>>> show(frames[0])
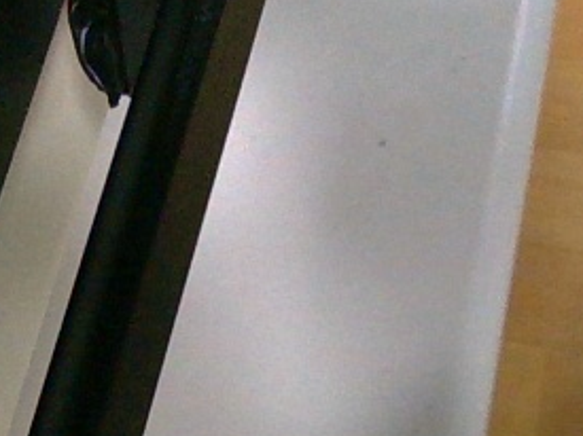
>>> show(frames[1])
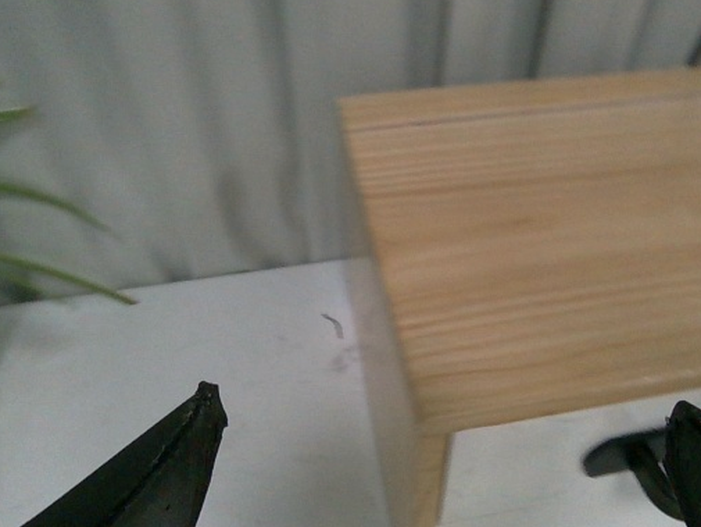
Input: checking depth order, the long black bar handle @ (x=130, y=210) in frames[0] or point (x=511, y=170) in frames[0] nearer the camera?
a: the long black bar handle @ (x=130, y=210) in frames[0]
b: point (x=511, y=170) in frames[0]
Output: a
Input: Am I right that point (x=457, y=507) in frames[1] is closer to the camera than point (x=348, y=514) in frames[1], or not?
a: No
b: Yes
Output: b
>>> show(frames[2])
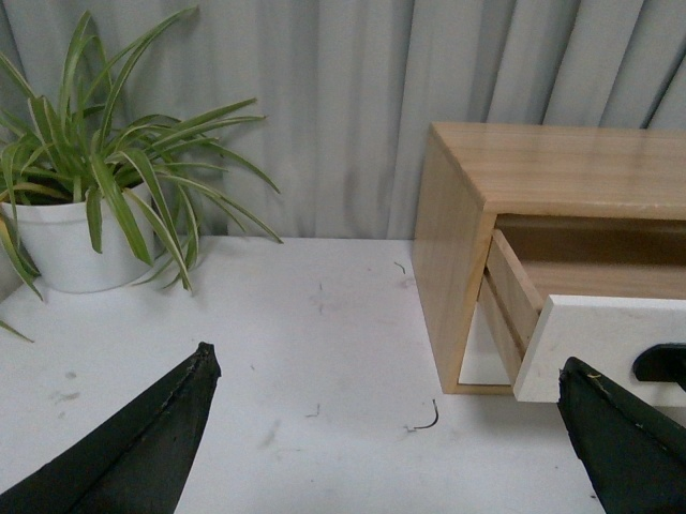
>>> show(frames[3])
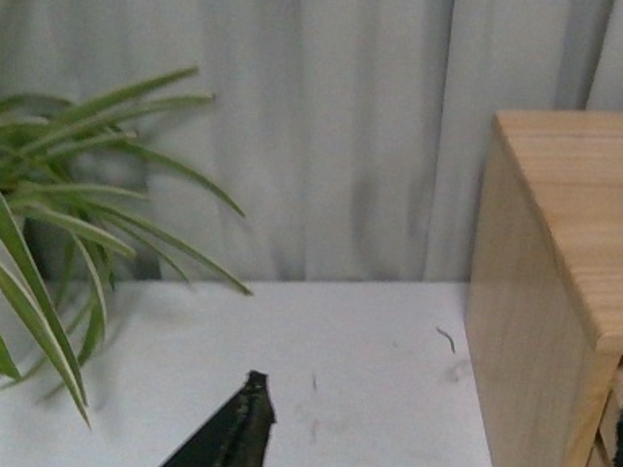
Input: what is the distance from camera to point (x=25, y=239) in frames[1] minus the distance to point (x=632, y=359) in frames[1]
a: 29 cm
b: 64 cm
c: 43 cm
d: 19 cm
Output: a
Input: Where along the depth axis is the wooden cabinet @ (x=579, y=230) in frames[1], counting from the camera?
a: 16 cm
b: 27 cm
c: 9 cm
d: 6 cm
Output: b
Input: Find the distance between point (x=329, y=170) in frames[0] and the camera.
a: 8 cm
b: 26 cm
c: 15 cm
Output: b
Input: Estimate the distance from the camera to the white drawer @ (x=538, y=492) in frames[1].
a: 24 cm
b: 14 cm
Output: a
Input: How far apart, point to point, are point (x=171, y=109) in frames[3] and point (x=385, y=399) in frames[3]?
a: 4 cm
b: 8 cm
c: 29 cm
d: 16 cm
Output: c
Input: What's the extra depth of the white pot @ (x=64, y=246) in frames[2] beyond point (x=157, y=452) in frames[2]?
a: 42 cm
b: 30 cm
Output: a
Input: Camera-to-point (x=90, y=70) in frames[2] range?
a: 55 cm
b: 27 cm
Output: a
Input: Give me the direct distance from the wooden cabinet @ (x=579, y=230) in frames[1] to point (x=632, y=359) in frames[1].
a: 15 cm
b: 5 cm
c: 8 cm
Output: c
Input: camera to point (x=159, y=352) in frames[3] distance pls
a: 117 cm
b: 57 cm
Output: b
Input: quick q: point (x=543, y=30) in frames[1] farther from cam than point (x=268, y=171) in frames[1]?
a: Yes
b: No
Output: b
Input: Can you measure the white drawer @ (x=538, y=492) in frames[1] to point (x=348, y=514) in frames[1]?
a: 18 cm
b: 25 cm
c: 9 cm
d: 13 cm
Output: a
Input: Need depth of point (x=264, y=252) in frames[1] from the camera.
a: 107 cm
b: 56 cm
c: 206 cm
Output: b
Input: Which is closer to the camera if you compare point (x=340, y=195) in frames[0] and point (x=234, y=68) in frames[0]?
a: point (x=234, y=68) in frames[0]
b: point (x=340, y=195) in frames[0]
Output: a
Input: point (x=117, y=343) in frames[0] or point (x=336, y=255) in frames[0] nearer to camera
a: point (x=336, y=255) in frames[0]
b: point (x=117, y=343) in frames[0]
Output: b
